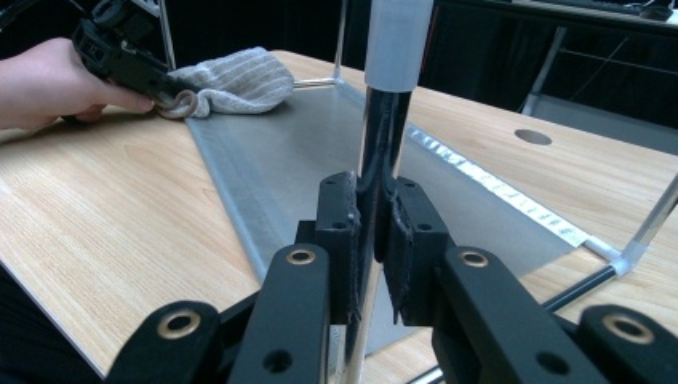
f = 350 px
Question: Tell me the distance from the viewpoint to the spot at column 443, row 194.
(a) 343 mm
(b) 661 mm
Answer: a

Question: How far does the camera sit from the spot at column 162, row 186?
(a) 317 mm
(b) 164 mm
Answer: a

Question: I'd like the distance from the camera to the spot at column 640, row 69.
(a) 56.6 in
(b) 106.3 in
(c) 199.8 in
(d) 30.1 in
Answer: a

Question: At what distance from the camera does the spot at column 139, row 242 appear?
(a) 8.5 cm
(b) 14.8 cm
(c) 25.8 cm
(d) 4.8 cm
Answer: c

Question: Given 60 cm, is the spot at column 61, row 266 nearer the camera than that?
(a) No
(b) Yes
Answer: b

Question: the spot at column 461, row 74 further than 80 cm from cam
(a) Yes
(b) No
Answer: a

